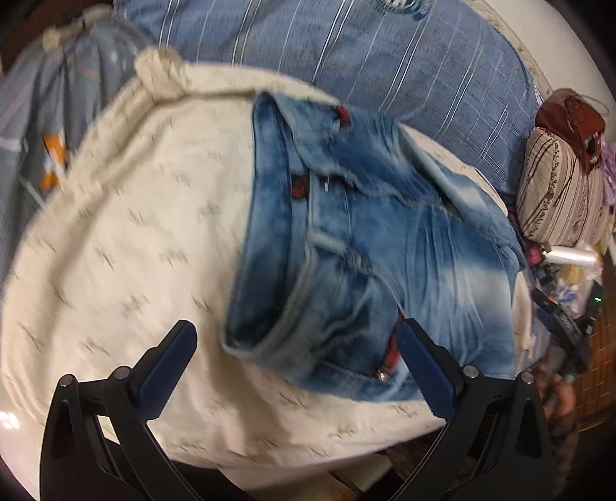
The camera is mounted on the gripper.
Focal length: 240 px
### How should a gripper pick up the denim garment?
Pinch a fold of the denim firmly and lift slowly, without catching the cloth underneath.

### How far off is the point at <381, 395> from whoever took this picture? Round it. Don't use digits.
fourteen centimetres

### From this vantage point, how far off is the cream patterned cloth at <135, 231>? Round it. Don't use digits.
fourteen centimetres

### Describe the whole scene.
A blue denim garment with red details lies on a cream patterned cloth, with two black gripper jaws in front of it. A blue striped fabric surface is behind it, and a striped beige pillow sits on the right. Grey fabric with an orange mark is on the left.

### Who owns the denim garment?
Can't tell from the photo.

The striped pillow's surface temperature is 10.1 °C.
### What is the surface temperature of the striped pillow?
The striped pillow's surface temperature is 10.1 °C.

